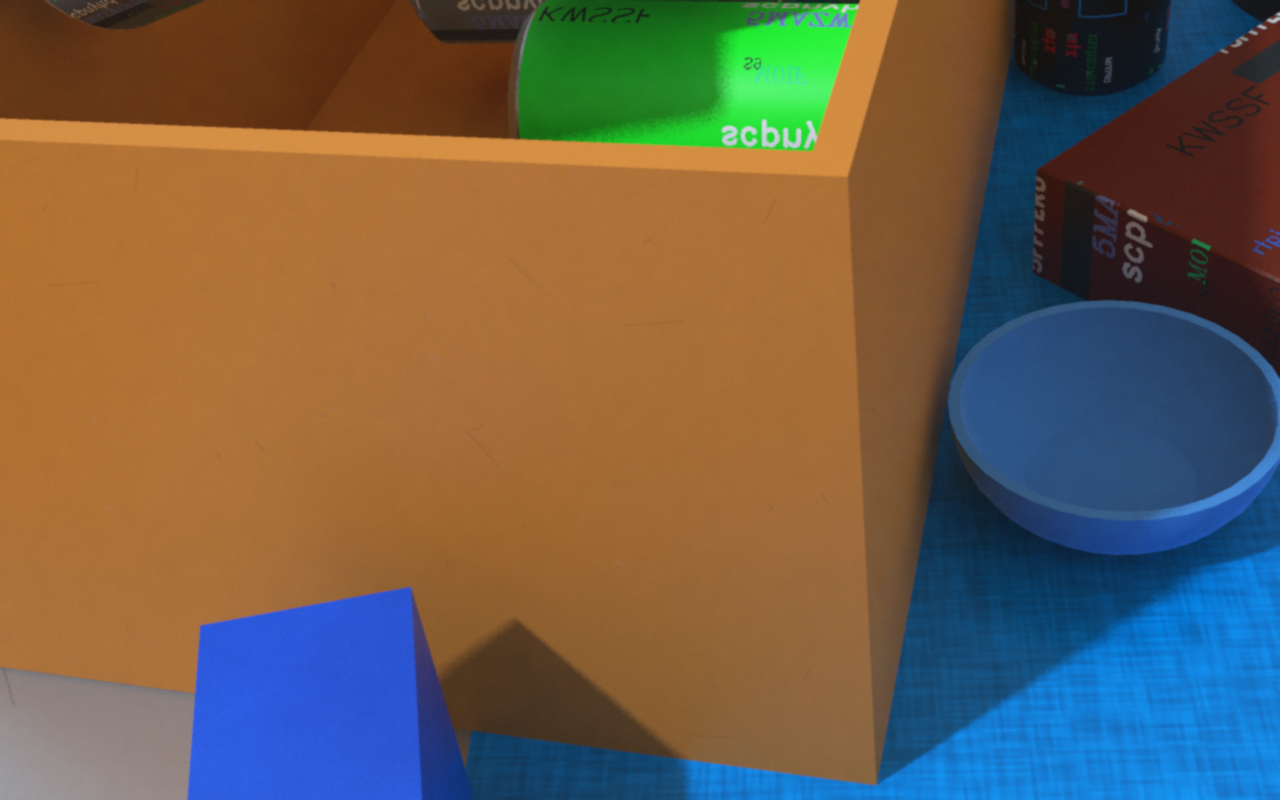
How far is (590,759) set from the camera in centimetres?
42.1

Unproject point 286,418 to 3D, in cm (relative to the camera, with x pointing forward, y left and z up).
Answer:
(37.1, 7.5, -0.4)

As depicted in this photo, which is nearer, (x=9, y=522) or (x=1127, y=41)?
(x=9, y=522)

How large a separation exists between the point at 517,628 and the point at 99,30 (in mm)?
241

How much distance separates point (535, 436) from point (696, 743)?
0.325ft

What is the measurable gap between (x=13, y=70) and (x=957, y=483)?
0.930 feet

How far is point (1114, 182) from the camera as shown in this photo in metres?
0.505

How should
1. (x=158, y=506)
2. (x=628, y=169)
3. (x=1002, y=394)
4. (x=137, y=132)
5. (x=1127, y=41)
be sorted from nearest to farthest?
(x=628, y=169) → (x=137, y=132) → (x=158, y=506) → (x=1002, y=394) → (x=1127, y=41)

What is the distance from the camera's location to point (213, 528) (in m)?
0.403

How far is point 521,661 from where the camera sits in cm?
40.8

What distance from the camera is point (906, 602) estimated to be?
438 mm

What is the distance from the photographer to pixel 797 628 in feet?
1.231

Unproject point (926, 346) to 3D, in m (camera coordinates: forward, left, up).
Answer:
(0.437, -0.072, 0.013)

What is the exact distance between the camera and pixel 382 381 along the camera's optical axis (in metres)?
0.356

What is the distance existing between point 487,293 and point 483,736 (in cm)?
14.2

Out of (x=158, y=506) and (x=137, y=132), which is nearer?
(x=137, y=132)

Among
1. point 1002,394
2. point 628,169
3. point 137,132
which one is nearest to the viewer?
point 628,169

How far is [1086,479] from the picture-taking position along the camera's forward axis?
0.466 meters

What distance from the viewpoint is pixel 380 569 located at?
39.8 centimetres

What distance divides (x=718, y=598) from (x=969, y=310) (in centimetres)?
19.1

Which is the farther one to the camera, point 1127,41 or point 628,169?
point 1127,41

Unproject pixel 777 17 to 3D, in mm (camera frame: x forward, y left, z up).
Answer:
(541, -43, 119)

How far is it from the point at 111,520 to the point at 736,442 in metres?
0.160
